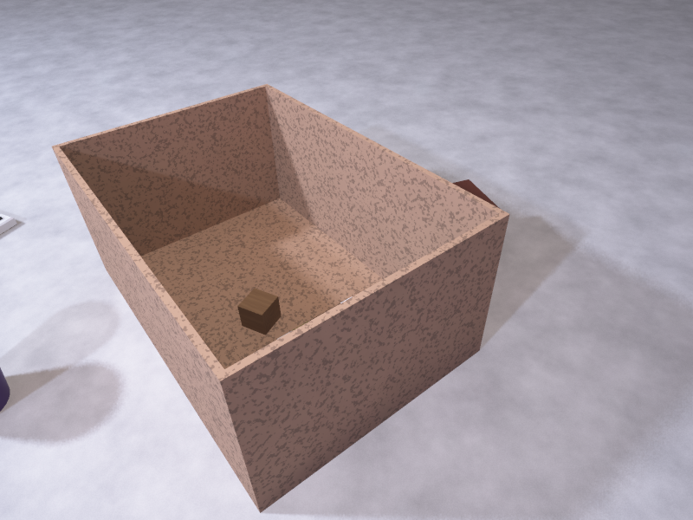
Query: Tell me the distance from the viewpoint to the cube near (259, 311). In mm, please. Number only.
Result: 519
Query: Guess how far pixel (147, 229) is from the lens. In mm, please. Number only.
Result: 631
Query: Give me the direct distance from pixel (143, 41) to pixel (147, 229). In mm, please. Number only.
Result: 973
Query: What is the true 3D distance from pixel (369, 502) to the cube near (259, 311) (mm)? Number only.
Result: 213
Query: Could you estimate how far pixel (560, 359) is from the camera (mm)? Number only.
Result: 505
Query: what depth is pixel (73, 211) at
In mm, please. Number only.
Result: 732
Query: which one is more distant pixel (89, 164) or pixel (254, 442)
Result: pixel (89, 164)
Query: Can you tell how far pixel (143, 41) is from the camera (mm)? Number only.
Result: 1367
